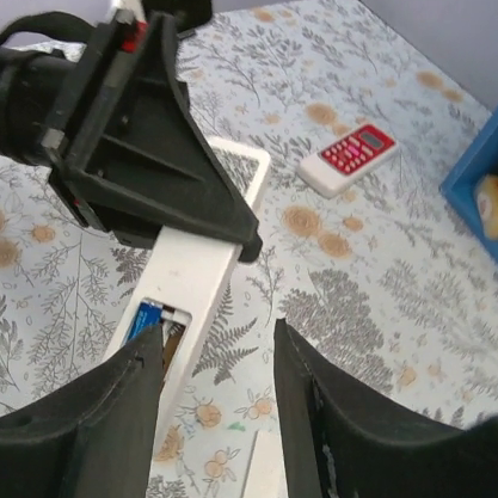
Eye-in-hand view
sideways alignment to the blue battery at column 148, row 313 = Left: 3.0 cm.
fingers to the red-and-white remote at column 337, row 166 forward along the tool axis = 33.2 cm.
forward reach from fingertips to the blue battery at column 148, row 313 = 3.4 cm.
